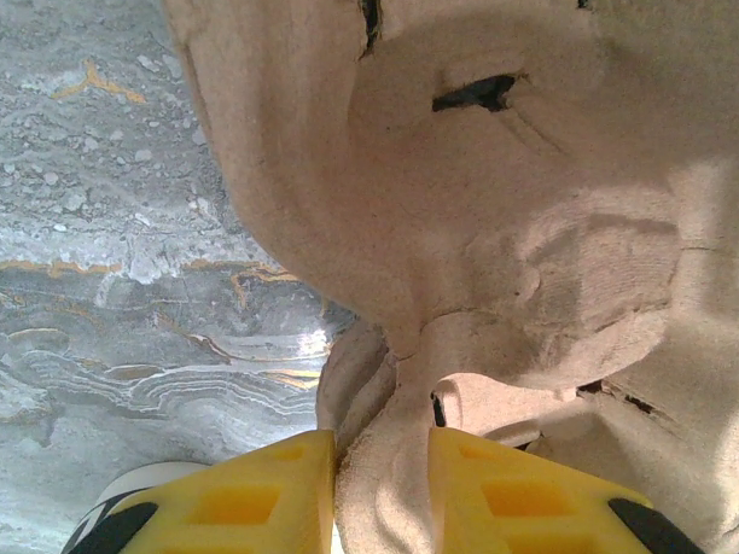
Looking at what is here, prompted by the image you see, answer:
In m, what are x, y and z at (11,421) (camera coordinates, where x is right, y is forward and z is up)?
(-0.115, 0.151, -0.047)

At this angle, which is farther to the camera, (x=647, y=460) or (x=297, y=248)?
(x=647, y=460)

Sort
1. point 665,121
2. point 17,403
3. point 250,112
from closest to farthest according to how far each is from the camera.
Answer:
point 250,112 < point 665,121 < point 17,403

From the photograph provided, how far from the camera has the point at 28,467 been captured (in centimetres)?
16.0

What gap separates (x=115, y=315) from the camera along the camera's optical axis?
0.461 ft

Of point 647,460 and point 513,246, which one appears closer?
point 513,246

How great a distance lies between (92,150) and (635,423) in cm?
16.1

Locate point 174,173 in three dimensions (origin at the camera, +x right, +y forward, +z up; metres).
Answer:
(-0.052, 0.126, 0.028)

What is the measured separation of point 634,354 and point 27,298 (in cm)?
15.4

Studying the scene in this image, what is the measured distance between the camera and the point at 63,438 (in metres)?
0.16

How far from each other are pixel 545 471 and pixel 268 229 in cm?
5.5

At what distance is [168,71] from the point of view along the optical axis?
0.12 meters

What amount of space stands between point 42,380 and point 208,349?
52 millimetres

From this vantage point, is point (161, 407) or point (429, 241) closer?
point (429, 241)

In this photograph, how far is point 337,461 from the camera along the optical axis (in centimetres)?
8.5

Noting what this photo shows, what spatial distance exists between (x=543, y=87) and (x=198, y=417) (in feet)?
0.47

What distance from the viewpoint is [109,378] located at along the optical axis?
149mm

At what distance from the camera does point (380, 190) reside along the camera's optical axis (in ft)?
0.27

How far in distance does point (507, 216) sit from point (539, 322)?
0.02 m

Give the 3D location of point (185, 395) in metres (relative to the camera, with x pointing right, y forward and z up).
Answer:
(-0.060, 0.155, -0.039)

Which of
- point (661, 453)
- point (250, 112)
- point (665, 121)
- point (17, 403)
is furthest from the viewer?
point (17, 403)

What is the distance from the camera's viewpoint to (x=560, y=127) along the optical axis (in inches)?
3.46

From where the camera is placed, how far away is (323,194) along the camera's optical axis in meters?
0.07
